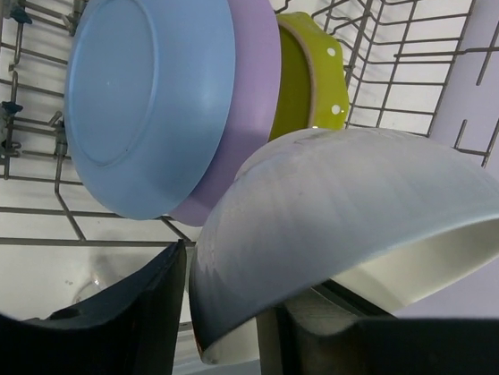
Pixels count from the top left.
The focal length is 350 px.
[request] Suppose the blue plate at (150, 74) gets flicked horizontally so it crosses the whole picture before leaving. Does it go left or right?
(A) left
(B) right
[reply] B
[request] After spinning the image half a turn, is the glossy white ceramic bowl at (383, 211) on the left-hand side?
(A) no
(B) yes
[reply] B
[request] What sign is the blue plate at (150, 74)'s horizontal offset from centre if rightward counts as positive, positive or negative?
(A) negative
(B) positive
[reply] A
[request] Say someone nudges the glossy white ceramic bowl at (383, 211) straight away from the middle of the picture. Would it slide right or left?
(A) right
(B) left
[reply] A
